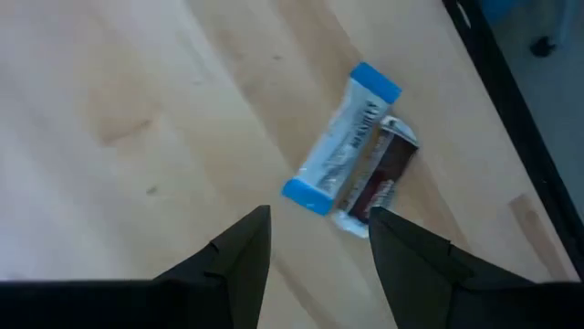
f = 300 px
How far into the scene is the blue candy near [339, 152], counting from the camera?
185 mm
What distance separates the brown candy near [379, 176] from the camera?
191 mm
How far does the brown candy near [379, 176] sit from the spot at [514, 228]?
119 mm
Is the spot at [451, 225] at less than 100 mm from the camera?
no
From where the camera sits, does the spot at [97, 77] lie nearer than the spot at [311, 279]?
yes
